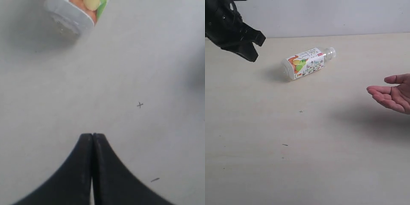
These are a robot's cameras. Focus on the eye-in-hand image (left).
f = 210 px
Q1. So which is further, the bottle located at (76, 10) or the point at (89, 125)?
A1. point at (89, 125)

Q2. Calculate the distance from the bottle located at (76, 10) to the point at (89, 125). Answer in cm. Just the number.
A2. 14.5

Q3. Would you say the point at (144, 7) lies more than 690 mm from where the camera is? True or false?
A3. False

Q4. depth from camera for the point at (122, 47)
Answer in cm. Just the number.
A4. 29.9

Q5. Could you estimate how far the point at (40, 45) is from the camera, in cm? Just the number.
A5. 27.2

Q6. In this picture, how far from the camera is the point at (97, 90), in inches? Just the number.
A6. 11.4

